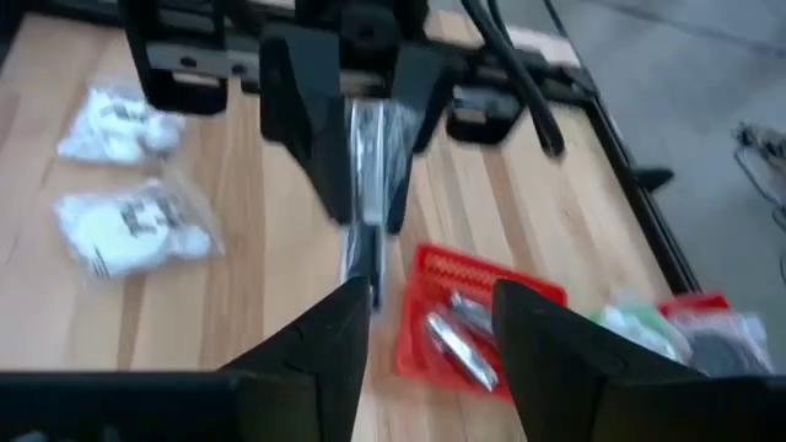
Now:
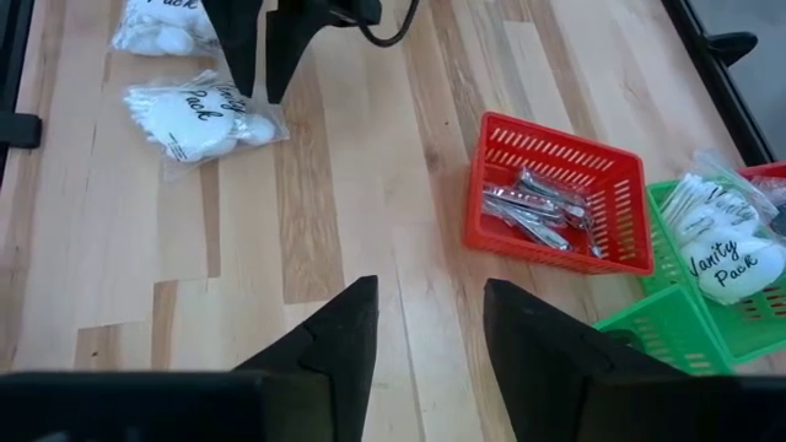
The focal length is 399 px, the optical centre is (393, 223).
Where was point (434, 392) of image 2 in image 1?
out of view
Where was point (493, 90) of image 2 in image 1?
[436, 213]
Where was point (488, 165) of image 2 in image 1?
[422, 283]
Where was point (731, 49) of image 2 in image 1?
[650, 182]
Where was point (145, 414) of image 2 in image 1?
on the gripper
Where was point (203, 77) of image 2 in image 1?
[145, 186]
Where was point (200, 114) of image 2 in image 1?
[132, 228]
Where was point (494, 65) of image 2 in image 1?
[438, 186]
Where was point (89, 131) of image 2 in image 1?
[9, 239]
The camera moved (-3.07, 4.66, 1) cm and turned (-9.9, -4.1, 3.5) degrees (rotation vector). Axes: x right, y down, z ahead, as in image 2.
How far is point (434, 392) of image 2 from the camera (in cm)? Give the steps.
In image 1: out of view, so can't triangulate
Depth ≈ 29.5 cm
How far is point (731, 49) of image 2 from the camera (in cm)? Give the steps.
In image 1: (650, 182)
Lens distortion: small
Without the rotation = (650, 182) rotated by (9.9, 4.1, -3.5) degrees = (698, 88)
Parallax in y = 88 - 49 = 39 px
Pixels from centre = 88 - 223 = -135 px
Depth = (focal length · move down - pixels from centre · move ahead) / parallax = (399 · 4.66 - (-135) · 1) / 39 = (1859.34 - (-135)) / 39 = 1994.34 / 39 = 51.1 cm
